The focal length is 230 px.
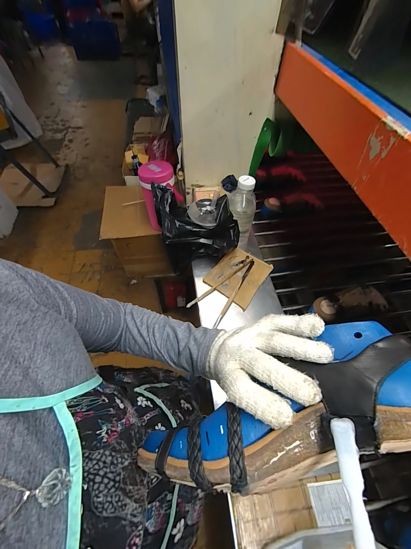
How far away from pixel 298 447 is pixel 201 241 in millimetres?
572

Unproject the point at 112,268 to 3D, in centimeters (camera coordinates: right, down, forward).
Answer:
(-70.0, -4.6, 175.7)

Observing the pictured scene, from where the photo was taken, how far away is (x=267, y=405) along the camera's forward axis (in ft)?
0.599

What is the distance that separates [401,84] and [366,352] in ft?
1.699

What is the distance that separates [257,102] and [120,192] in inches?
26.81

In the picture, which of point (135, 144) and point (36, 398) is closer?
point (36, 398)

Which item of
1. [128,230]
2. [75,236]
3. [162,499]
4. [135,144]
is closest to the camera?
[162,499]

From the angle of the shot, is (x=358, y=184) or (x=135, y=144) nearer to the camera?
(x=358, y=184)

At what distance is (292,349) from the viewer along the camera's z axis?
0.211 metres

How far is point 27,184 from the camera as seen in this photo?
7.431 feet

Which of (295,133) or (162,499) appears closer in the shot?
(162,499)

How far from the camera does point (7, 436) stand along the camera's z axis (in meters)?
0.158

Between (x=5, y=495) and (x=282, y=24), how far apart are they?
2.902 feet

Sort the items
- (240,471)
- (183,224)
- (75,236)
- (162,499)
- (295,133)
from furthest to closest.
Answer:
(75,236)
(295,133)
(183,224)
(162,499)
(240,471)

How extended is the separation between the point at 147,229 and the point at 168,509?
2.824 feet

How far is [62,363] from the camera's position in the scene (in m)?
0.211

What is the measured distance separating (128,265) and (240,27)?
0.903 m

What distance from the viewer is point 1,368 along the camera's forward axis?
0.171m

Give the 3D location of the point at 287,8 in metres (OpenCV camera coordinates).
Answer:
(0.180, -0.581, 0.512)

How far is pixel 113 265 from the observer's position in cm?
176.1

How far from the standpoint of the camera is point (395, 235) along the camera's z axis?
1.086ft

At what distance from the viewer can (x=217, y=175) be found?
32.66 inches

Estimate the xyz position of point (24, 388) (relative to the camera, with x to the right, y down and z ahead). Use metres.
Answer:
(-0.139, 0.088, 0.180)
